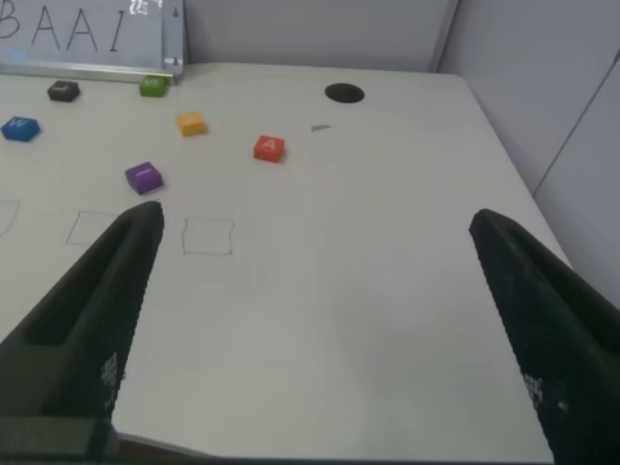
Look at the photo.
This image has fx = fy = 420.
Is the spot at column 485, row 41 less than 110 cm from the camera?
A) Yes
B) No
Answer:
A
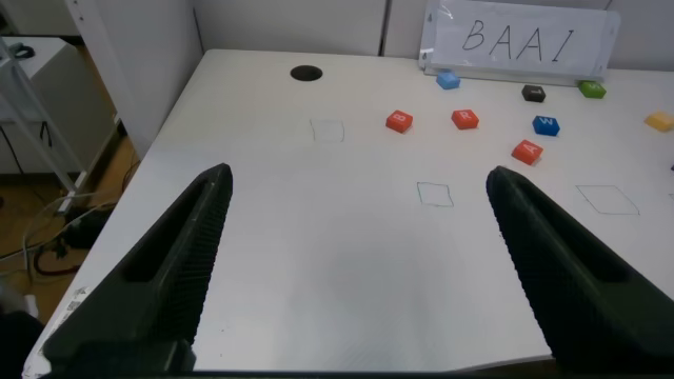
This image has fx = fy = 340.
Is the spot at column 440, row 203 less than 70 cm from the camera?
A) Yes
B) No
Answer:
A
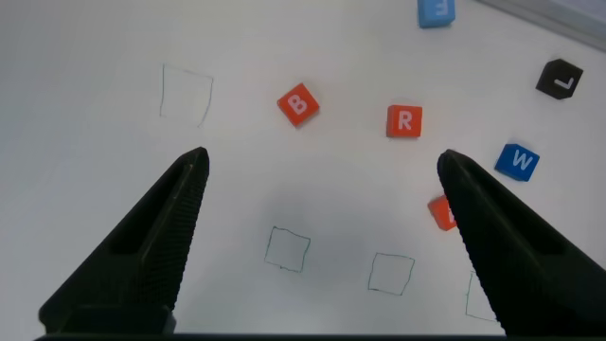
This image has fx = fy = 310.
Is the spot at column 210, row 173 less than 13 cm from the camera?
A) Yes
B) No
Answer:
B
